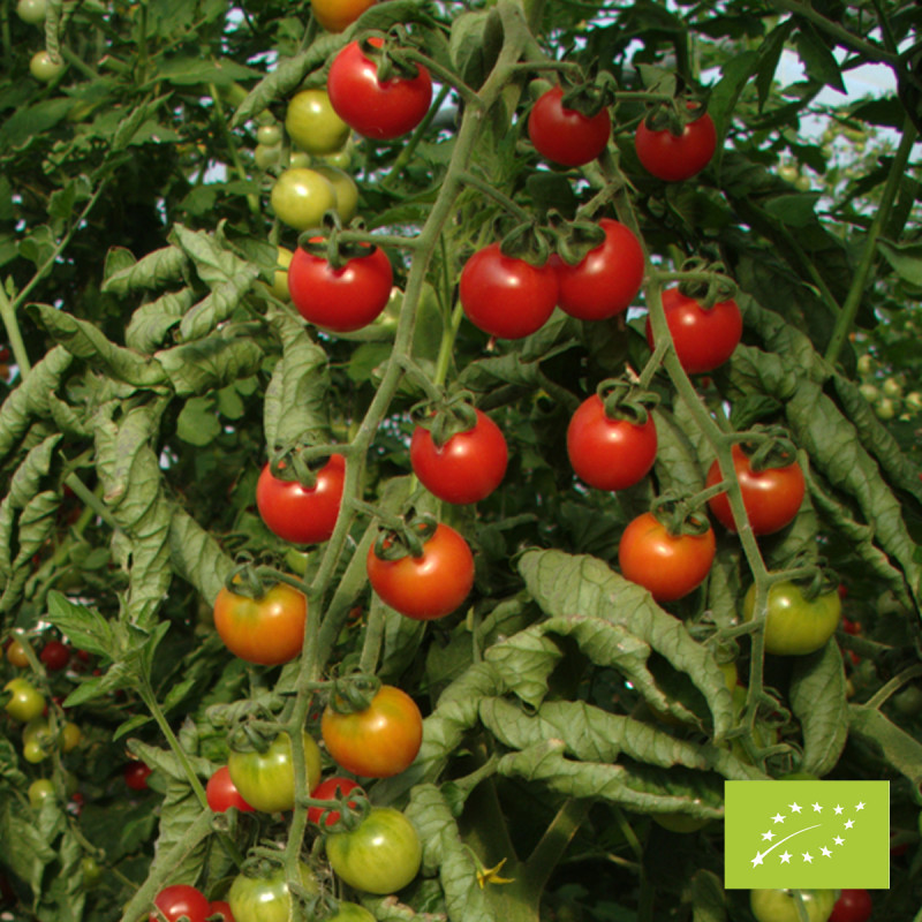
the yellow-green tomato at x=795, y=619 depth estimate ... 461 mm
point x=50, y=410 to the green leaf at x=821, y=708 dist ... 271 mm
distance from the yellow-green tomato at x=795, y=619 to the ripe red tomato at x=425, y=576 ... 118 mm
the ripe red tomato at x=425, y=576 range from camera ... 424 mm
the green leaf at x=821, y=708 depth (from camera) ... 476 mm
